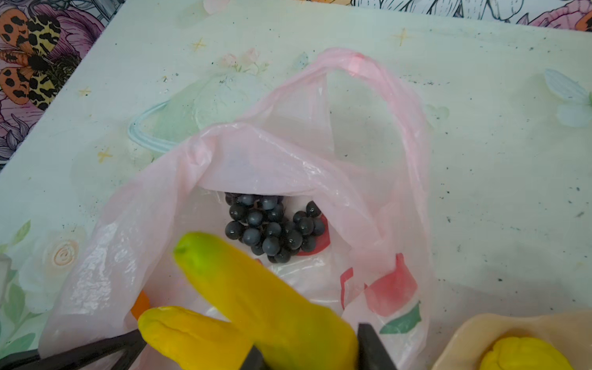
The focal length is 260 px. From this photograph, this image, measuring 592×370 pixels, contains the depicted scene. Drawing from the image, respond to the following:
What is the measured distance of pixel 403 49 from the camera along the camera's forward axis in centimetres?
37.7

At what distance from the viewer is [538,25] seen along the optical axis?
0.36 meters

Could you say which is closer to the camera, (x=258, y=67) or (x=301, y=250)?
(x=301, y=250)

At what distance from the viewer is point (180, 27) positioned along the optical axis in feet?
1.55

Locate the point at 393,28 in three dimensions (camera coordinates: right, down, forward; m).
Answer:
(0.151, -0.222, 0.394)

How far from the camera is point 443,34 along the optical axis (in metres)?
0.38

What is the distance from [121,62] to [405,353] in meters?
0.55

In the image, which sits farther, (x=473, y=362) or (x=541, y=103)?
(x=541, y=103)

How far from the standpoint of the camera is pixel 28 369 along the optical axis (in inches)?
7.00

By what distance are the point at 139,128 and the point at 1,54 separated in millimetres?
247

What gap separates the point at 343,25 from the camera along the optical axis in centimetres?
41.8

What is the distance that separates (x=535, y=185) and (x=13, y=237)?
645mm

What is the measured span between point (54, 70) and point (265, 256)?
1.672 ft

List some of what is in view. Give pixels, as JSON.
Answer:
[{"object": "banana", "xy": [264, 298]}, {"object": "open bag", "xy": [293, 158]}]

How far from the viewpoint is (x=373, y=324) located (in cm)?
18.7

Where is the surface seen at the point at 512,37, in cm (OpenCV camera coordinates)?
(30.8, -19.5, 35.1)

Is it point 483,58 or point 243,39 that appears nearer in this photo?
point 483,58

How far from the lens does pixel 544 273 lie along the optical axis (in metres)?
0.25
